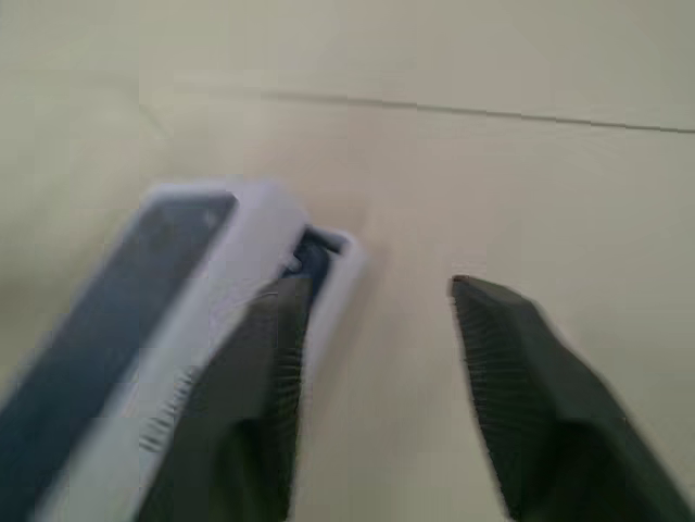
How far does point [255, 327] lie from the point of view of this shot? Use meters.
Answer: Approx. 0.072 m.
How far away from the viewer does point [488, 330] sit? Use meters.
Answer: Approx. 0.080 m.
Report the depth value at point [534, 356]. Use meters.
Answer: Approx. 0.066 m.
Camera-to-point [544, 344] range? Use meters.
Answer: Approx. 0.069 m.
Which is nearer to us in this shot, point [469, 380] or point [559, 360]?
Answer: Point [559, 360].
